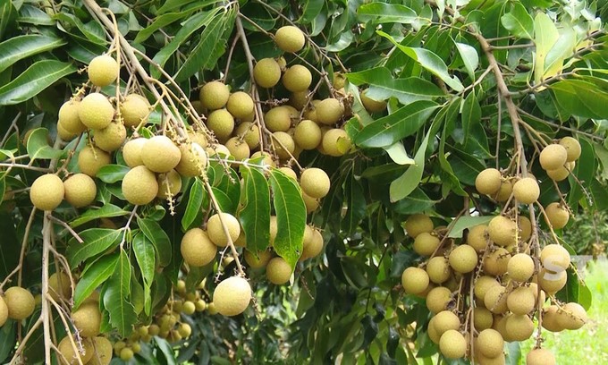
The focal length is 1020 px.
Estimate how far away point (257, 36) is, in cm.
87.6
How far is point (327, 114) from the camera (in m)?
0.832
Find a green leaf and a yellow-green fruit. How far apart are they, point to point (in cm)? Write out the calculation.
Green leaf: pixel (288, 216), depth ≈ 72.6 cm
Yellow-green fruit: pixel (139, 186), depth ≈ 66.2 cm
Offset across the image ≈ 9.8 cm
Depth offset = 72.6 − 66.2 = 6.4 cm
Straight-line distance = √(offset across the image² + depth offset²) = √(9.8² + 6.4²) = 11.7 cm
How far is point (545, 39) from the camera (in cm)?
77.7
